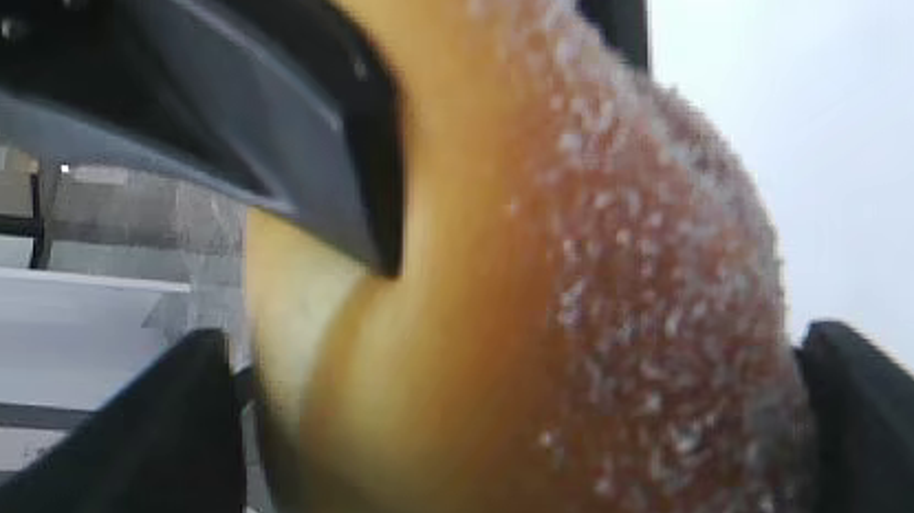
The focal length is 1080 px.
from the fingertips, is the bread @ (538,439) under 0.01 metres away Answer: no
